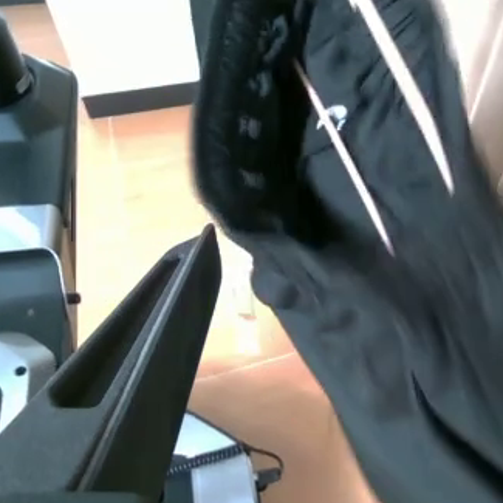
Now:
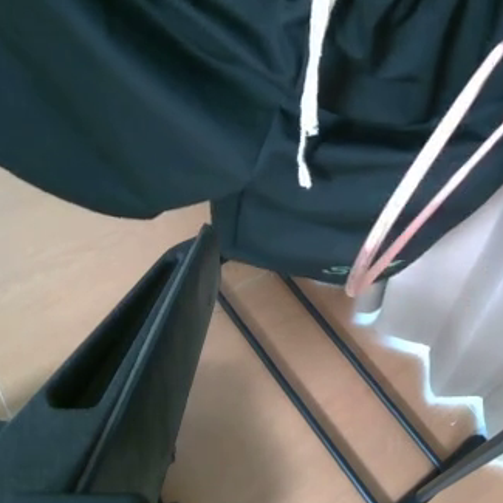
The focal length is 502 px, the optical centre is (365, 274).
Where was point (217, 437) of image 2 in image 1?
[309, 468]
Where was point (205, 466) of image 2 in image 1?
[292, 492]
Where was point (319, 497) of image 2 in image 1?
out of view
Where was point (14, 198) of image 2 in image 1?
[193, 211]
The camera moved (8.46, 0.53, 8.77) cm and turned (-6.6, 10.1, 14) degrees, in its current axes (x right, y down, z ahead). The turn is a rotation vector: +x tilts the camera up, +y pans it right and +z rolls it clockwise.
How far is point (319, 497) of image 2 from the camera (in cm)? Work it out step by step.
In image 1: out of view, so can't triangulate
Estimated depth ~ 103.6 cm
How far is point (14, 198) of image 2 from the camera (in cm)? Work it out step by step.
In image 1: (193, 211)
Lens distortion: too large to triangulate
Estimated depth ~ 126.7 cm
